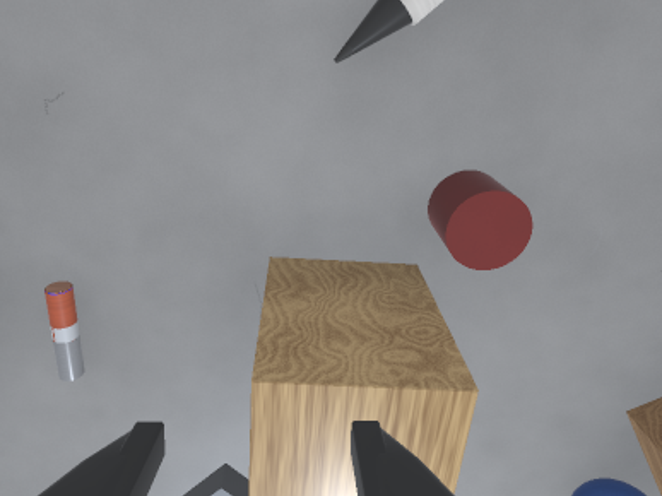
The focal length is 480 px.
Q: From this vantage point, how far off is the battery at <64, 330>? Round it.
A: 8 inches.
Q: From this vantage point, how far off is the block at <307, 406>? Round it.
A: 5 inches.
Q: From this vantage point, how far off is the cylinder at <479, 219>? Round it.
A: 7 inches.
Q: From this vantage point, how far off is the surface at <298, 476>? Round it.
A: 6 inches.
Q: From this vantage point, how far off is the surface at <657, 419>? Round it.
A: 9 inches.
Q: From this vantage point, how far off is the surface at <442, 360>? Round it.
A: 6 inches.
